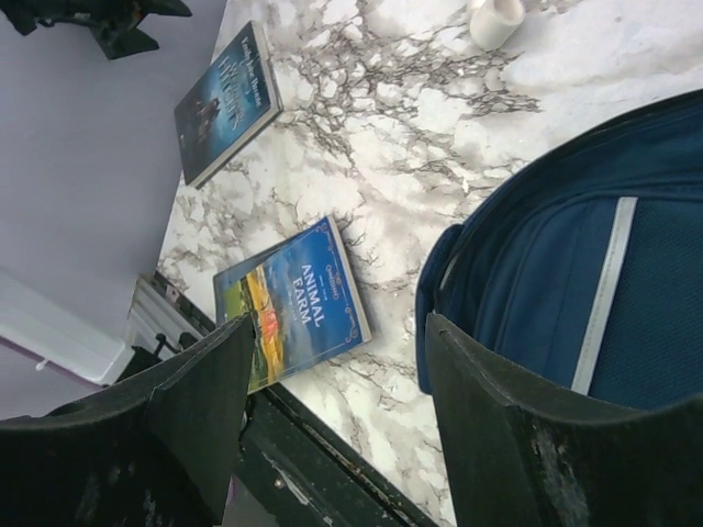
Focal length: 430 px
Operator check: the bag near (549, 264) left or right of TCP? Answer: Right
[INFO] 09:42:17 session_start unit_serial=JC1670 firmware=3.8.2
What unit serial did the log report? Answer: The log reported unit serial JC1670.
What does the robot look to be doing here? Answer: It looks like it's handling the books, possibly to pack them into the blue bag.
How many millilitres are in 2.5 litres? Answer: There are 2500 millilitres in 2.5 litres.
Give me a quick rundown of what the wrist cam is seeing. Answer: A marble-patterned surface with two books on the left and a dark blue fabric bag with a light grey stripe on the right. A small white cylindrical object sits near the top edge, and two black gripper fingers show at the bottom.
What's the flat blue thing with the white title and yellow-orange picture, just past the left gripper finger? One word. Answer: Book
